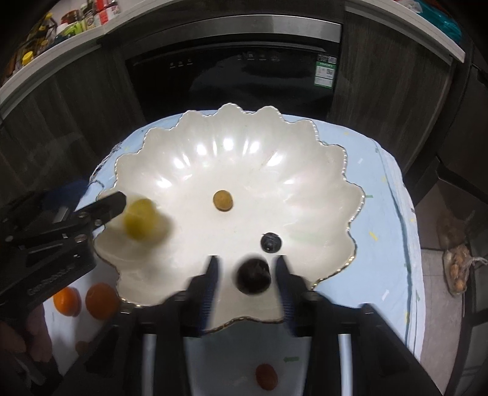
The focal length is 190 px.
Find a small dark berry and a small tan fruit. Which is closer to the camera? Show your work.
Small dark berry: at (270, 242), depth ≈ 18.3 cm
Small tan fruit: at (223, 200), depth ≈ 20.9 cm
Depths: 18.3 < 20.9
Closer: small dark berry
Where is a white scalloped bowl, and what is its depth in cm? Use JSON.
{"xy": [232, 158], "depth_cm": 26.2}
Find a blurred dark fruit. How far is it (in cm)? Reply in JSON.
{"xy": [254, 276], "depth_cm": 10.7}
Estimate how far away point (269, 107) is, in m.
0.237
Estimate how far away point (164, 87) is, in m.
0.422
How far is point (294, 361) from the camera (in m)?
0.131
